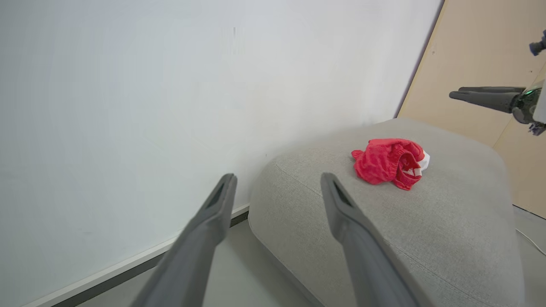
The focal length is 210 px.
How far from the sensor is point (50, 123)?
11.55 inches

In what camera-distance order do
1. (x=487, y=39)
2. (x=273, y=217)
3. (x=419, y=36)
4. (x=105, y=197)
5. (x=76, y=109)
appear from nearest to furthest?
(x=76, y=109)
(x=105, y=197)
(x=273, y=217)
(x=487, y=39)
(x=419, y=36)

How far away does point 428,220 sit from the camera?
1.199 ft

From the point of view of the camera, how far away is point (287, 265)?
1.662ft

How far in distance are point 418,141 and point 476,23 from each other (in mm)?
777

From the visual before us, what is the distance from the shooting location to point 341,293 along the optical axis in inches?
15.57

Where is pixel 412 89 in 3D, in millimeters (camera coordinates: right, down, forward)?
(876, -369, 1274)

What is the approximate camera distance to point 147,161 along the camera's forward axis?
42.4 centimetres

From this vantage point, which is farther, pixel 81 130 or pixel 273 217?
pixel 273 217

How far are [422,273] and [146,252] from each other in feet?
1.935

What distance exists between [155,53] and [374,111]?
1.170 metres

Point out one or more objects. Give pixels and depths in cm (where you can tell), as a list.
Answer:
- beige panel (477, 51): 94.4 cm
- garment (387, 162): 42.8 cm
- seat (383, 230)

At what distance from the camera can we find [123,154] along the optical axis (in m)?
0.385

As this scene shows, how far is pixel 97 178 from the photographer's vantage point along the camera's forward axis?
371mm

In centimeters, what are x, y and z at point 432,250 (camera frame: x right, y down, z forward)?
(25.9, 16.4, 32.5)

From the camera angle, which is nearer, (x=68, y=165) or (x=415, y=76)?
(x=68, y=165)

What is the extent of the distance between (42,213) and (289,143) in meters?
0.638

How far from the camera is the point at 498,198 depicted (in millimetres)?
458
